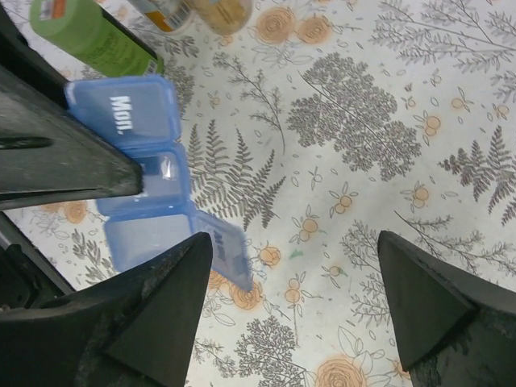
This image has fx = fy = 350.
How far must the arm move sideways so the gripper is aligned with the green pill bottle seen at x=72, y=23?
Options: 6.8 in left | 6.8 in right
6.8 in left
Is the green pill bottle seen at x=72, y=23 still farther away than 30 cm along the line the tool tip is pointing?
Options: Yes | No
No
